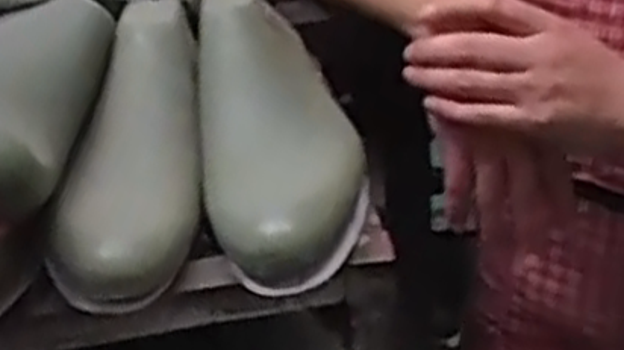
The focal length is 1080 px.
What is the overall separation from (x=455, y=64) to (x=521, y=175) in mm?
94

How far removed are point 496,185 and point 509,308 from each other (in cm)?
20.6

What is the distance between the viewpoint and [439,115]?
707mm

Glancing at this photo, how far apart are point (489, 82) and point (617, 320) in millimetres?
279

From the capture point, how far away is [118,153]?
1.901 feet

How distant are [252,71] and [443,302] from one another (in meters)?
0.37

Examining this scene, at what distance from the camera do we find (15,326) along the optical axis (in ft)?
1.87

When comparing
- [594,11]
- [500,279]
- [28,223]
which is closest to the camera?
[28,223]

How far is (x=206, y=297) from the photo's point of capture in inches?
22.85

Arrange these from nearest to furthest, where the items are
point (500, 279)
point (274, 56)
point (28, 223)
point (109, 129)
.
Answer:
point (28, 223)
point (109, 129)
point (274, 56)
point (500, 279)

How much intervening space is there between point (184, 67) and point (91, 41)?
0.184ft

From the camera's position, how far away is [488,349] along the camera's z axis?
3.069ft

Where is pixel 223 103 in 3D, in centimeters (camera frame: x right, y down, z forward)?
(-5.1, -4.1, 62.4)

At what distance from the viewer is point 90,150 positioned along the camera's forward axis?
59.0 cm

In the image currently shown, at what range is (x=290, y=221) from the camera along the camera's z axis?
539mm

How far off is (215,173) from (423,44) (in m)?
0.18

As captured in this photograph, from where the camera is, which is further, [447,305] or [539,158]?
[447,305]

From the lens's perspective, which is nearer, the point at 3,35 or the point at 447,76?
the point at 3,35

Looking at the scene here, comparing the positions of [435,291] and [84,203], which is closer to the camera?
[84,203]

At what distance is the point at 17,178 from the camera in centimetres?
50.7

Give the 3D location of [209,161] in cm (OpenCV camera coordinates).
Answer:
(-5.8, -0.8, 61.5)

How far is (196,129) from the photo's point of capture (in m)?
0.62

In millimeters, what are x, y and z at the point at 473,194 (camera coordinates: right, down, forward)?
(110, 13, 736)
